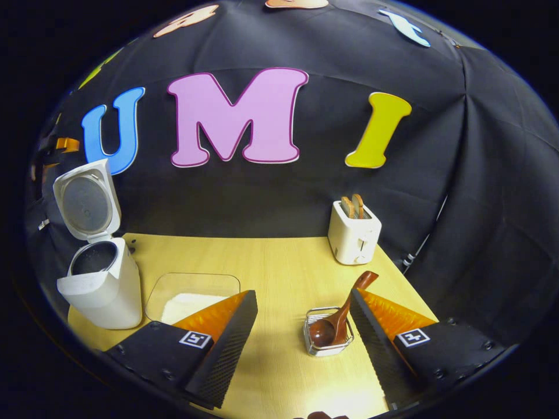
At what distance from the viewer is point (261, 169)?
20.83 inches

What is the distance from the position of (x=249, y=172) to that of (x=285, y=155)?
118 mm

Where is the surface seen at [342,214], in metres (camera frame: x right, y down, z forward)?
(0.197, 0.017, 0.562)

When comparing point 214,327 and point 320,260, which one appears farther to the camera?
point 320,260

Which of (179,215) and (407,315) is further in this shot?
(179,215)

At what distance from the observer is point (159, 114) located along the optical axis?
37.4 cm

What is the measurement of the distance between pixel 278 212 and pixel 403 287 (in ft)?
1.627

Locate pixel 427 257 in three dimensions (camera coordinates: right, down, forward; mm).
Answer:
(594, 219, 558)

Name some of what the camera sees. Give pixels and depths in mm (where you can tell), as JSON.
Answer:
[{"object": "white rice cooker", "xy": [99, 284]}, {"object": "wire chopstick holder", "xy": [328, 343]}, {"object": "white toaster", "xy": [354, 235], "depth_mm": 496}, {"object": "wooden table", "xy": [273, 262], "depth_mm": 582}, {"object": "wooden spoon", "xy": [340, 318], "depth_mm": 260}]

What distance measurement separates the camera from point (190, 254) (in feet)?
1.967

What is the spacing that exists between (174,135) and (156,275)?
48.2cm

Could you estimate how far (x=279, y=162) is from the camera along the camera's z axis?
514mm

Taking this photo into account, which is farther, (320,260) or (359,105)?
(320,260)

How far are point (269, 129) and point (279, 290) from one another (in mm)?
486

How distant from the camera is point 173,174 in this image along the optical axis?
49.6 centimetres

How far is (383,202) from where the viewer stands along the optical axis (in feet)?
2.093

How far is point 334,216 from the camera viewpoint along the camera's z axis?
0.617m

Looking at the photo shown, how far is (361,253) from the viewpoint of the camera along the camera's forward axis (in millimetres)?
516
